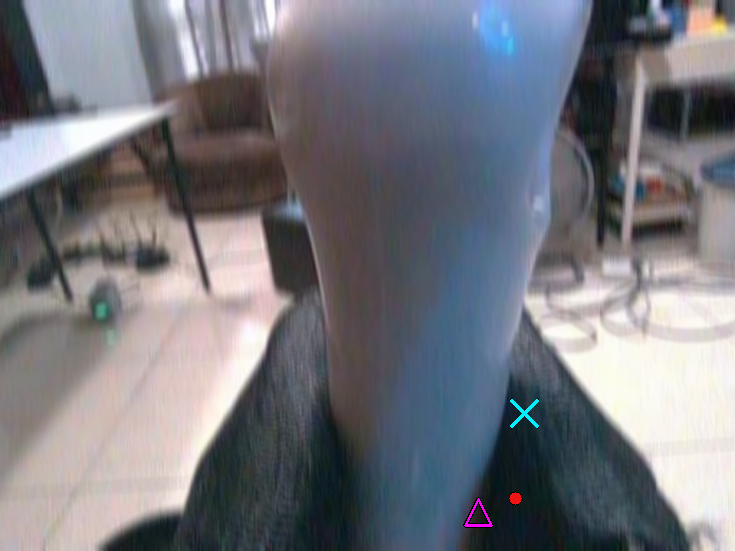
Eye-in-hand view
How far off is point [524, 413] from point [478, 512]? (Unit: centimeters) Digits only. 1.3
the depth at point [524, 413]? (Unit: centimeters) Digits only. 6.6
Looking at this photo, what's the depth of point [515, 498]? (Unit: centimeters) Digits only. 6.5
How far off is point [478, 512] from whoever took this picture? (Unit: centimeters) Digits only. 6.8
